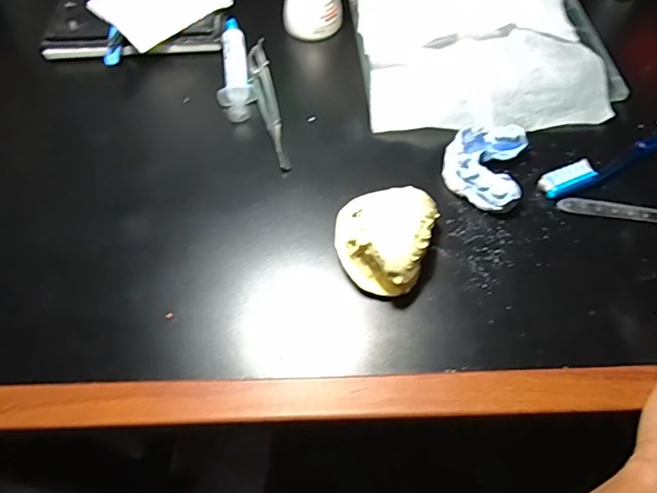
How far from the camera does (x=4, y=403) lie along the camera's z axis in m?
0.284

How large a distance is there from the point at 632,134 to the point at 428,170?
0.160 m

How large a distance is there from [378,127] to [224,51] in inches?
5.87

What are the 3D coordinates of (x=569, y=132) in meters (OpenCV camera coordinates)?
(0.183, -0.087, 0.383)

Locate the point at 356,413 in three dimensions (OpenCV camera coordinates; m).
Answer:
(0.016, 0.093, 0.279)

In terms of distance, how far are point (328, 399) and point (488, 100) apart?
0.252 m

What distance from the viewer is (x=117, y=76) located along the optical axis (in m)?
0.427

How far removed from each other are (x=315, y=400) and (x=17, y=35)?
1.557 ft

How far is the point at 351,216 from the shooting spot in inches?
12.35

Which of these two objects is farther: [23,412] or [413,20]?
[413,20]

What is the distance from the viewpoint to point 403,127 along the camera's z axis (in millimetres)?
384

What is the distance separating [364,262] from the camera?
31.2cm

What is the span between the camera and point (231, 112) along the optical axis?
38.7 centimetres

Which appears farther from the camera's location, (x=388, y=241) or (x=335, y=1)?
(x=335, y=1)

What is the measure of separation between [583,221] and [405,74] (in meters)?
0.172

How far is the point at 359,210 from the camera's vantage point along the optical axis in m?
0.313

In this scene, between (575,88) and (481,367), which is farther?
(575,88)

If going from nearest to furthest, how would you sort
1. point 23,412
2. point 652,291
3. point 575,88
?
point 23,412 < point 652,291 < point 575,88

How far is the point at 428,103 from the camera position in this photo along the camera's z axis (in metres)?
0.391

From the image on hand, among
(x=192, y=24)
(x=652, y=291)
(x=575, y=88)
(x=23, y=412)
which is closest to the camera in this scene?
(x=23, y=412)

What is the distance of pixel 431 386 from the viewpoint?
0.935 ft

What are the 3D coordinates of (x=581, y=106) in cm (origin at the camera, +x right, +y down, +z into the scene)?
(19.4, -10.7, 38.6)

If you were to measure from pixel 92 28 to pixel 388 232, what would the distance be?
12.82 inches
